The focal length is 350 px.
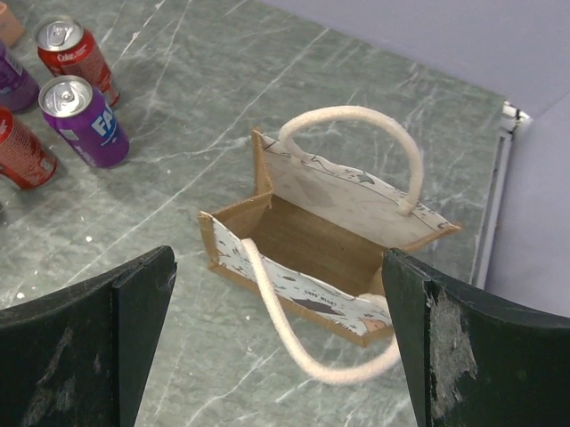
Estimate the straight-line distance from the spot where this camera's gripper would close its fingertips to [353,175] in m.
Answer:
0.211

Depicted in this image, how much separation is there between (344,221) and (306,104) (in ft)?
0.666

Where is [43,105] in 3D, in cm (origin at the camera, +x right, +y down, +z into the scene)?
(-26.6, -11.3, 37.1)

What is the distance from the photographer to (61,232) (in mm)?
436

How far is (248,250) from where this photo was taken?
0.900 feet

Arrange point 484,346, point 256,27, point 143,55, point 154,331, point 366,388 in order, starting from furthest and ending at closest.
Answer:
point 256,27 > point 143,55 > point 366,388 > point 154,331 > point 484,346

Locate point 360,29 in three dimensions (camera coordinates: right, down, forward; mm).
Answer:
(117, -309, 593)

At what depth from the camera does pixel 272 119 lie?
52.7 centimetres

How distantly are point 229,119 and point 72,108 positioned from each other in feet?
0.678

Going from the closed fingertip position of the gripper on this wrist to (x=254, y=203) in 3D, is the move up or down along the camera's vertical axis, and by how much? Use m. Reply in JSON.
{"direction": "up", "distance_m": 0.024}

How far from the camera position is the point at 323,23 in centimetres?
60.5

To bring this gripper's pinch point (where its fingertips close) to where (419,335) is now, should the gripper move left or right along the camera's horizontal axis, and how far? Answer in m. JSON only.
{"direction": "right", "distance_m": 0.043}

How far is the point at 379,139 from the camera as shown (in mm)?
536

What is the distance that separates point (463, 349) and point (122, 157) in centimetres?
48.1

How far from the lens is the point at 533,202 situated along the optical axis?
19.51 inches

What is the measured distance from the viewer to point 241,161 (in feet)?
1.630

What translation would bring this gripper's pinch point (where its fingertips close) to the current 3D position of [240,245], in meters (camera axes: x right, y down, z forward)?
(-0.040, 0.012, 0.150)

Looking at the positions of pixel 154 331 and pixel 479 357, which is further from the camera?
pixel 154 331

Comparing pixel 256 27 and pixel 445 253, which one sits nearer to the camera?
pixel 445 253

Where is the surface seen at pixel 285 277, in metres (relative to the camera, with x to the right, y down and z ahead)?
(-0.006, 0.061, 0.320)

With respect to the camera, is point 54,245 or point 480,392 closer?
point 480,392

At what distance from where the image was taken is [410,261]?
125 millimetres

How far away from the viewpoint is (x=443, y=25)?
1.739 ft

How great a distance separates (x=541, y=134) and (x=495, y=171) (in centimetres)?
9.2

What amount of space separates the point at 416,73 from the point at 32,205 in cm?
60.6

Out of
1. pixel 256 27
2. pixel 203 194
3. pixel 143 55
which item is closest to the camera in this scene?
pixel 203 194

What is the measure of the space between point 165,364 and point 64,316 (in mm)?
370
